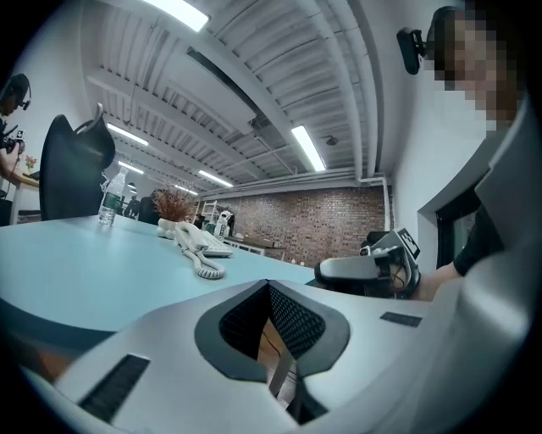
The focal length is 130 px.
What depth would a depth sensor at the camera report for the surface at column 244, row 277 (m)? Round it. The camera sees the surface at column 244, row 277 at a depth of 0.3 m.
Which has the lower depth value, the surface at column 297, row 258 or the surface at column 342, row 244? Between the surface at column 297, row 258 and the surface at column 342, row 244, the one more in the foreground is the surface at column 342, row 244.
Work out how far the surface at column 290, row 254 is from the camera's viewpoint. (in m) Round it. The z-distance from the camera to the surface at column 290, row 254 is 3.3 m.
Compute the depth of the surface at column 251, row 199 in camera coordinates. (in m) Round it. The estimated depth of the surface at column 251, row 199 from the camera is 4.8 m.
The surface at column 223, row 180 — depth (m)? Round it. The surface at column 223, row 180 is at a depth of 4.4 m.
